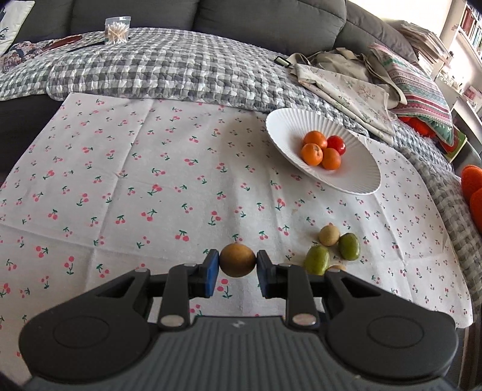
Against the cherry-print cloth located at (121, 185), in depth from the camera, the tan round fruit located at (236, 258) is closer.
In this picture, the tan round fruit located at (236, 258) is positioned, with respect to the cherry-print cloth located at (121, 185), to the right.
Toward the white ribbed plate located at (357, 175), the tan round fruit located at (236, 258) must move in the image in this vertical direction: up.
